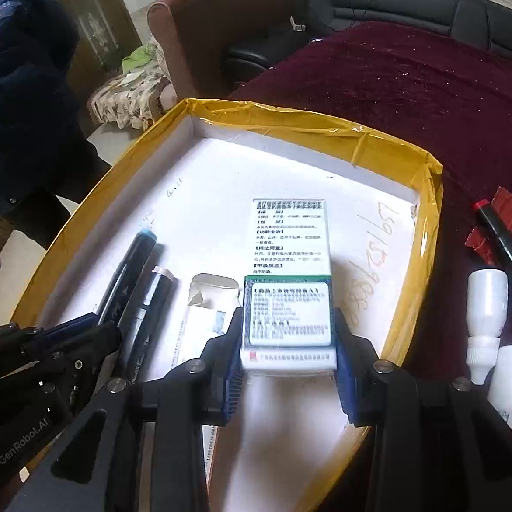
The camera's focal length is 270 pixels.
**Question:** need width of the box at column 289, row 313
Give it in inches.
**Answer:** 1.3 in

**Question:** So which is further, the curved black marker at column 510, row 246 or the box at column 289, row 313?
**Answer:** the curved black marker

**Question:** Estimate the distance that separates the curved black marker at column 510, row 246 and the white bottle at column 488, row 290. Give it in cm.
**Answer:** 3.2 cm

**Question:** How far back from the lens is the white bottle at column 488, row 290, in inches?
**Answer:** 4.4 in

